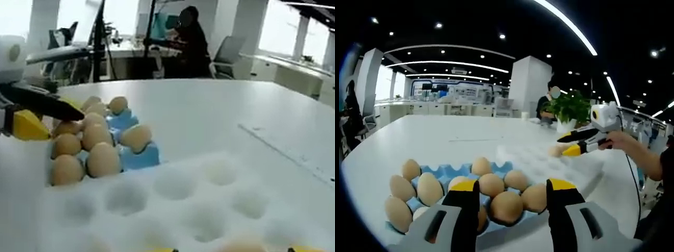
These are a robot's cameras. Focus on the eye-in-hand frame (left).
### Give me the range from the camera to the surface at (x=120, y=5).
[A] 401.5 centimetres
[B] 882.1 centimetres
[A] 401.5 centimetres

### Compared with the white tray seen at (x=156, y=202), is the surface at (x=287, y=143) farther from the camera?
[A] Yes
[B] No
[A] Yes

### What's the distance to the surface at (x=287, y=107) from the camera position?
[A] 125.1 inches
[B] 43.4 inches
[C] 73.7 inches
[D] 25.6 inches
[D] 25.6 inches

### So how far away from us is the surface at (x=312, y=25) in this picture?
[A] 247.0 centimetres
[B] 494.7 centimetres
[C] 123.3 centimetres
[B] 494.7 centimetres

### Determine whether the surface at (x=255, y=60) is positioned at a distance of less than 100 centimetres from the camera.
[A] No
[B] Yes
[A] No

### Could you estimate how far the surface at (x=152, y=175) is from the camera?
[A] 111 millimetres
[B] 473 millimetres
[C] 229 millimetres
[C] 229 millimetres

